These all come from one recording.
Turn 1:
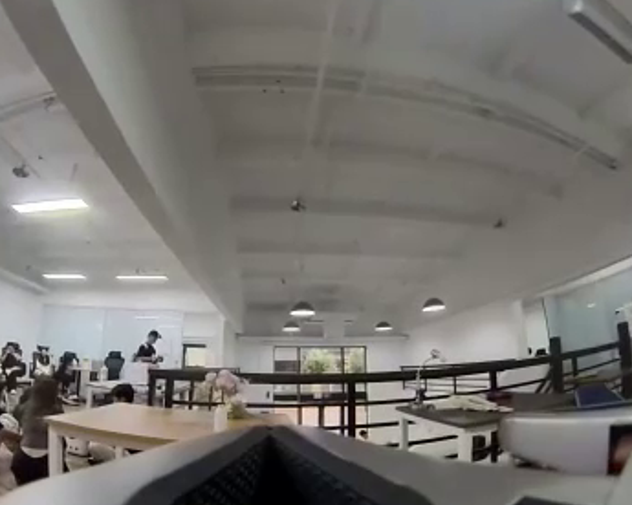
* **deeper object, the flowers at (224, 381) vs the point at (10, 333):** point at (10, 333)
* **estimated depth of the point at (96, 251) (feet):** 16.8
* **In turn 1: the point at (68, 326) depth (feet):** 15.3
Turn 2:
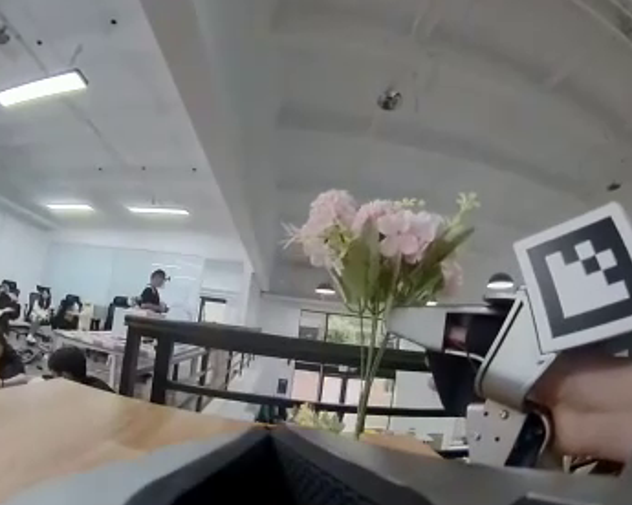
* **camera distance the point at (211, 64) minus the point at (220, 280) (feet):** -12.6
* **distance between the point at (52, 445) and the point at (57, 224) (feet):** 21.9
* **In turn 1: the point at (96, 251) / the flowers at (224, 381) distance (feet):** 20.3
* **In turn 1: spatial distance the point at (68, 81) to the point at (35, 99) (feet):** 6.6
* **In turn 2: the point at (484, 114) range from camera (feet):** 9.6
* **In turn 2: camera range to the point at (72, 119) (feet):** 9.4
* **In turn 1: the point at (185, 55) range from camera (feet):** 5.8
